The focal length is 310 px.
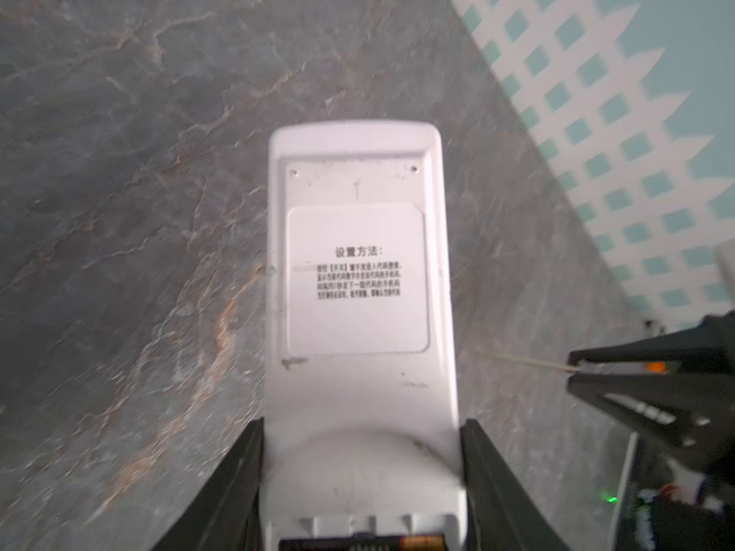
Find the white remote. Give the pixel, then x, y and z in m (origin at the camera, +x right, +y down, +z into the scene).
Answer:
(361,285), at (-0.002, 0.003, 0.089)

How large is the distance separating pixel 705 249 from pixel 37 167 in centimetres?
73.3

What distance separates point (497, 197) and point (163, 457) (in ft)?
1.32

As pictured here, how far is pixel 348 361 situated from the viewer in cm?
8.6

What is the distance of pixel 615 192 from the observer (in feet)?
1.60

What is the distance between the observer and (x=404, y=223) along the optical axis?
9.1cm

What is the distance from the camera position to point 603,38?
1.346 feet

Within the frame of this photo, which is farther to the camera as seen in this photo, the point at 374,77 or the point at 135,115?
the point at 374,77

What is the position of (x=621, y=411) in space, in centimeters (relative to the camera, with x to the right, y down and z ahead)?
(17.0, 8.5, 21.1)

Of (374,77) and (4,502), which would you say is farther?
(374,77)

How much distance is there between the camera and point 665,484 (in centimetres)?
35.4

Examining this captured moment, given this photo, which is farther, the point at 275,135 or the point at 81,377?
the point at 81,377

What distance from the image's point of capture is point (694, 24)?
35.5cm

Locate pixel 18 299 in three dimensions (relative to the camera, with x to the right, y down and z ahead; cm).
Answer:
(-18.1, 1.2, 15.7)

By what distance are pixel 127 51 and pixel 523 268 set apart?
1.402ft

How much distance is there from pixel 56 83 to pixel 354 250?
238 mm

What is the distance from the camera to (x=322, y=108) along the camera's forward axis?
28.7cm

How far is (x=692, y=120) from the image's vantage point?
1.292 ft
